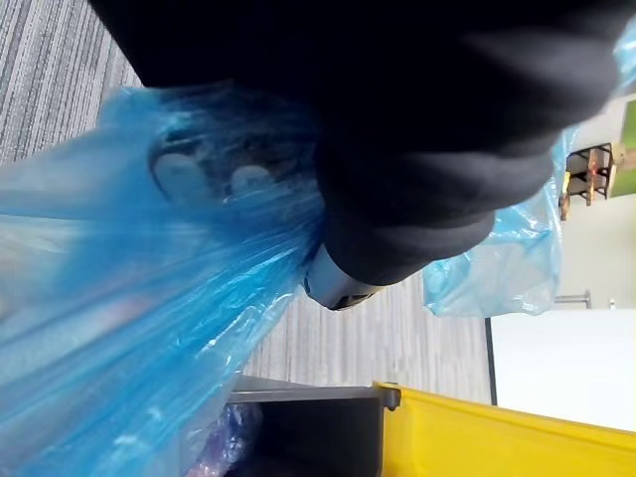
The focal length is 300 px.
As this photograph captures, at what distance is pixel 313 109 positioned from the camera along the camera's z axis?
8.3cm

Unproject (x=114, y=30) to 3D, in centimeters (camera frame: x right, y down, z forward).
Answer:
(-5.6, -5.8, 7.9)

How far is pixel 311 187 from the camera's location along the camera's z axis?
0.336 ft

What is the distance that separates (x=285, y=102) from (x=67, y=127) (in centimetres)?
63.1

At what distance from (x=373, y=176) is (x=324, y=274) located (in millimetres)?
40

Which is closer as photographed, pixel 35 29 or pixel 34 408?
pixel 34 408

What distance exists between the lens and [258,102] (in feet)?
0.29

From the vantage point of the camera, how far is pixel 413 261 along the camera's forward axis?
0.09m

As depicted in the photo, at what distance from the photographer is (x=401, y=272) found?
0.306 ft

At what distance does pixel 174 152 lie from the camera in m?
0.10

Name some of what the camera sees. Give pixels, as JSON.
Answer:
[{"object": "blue bag", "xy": [130, 328]}]

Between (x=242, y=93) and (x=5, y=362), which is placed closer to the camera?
(x=242, y=93)

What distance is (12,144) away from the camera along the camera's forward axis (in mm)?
462

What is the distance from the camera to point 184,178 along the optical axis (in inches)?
4.27

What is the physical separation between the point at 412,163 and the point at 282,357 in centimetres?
82.1

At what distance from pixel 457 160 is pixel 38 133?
2.216 feet

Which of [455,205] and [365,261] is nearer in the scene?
[455,205]

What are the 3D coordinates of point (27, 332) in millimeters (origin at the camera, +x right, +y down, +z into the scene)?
(-130, 36, 130)
